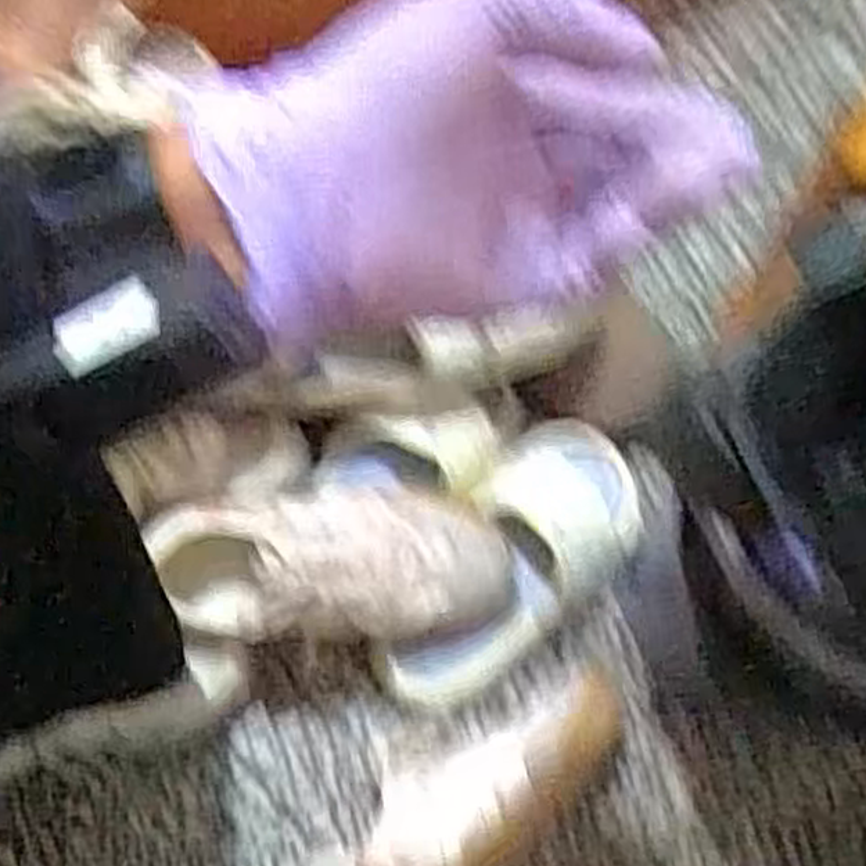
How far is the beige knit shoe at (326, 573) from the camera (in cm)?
69.4
